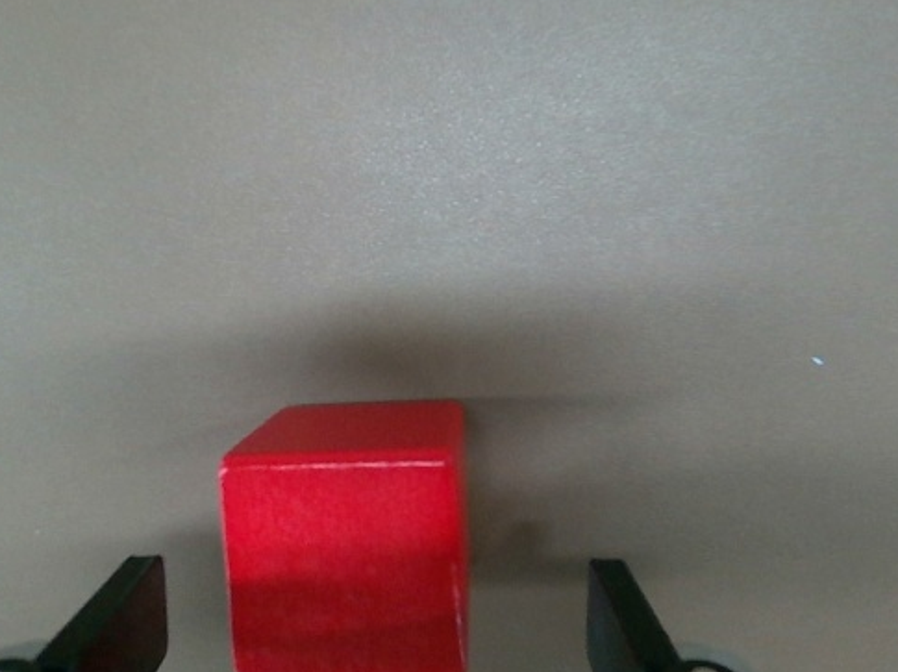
**how far is the red block at (347, 541) away from the gripper tips
a. 3.6 centimeters
b. 5.2 centimeters
c. 1.7 centimeters
d. 2.5 centimeters**
a. 3.6 centimeters

